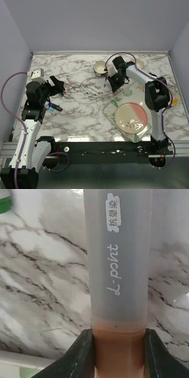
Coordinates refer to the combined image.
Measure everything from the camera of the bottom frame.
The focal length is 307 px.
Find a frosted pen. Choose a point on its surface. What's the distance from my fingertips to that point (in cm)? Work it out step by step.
Where the fingertips would meet: at (121, 336), depth ≈ 14.9 cm
Frosted pen: at (117, 225), depth ≈ 10.4 cm
Ahead = object depth - fingertip depth = 10.4 - 14.9 = -4.5 cm
Right of the fingertips ≈ 0.1 cm
Down from the fingertips ≈ -4.4 cm
Total distance = √(ahead² + right² + down²) = √((-4.5)² + 0.1² + (-4.4)²) = 6.3 cm
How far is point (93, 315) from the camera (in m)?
0.128
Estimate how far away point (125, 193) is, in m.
0.099
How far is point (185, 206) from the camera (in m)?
0.135
